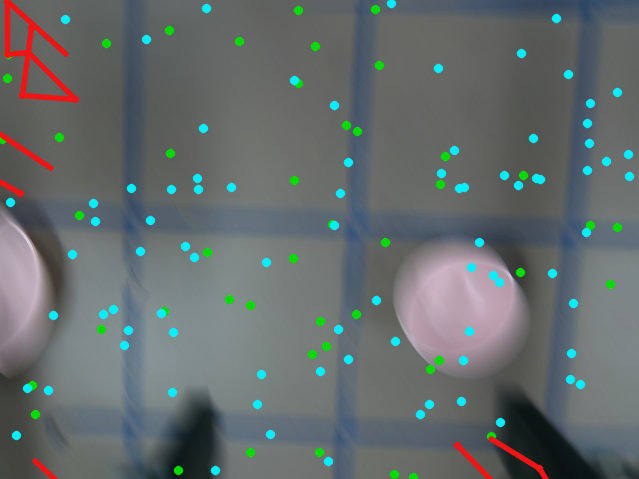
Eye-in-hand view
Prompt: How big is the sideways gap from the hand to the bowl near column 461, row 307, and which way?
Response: 13.9 cm to the right

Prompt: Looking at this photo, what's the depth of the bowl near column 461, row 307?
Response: approx. 51.2 cm

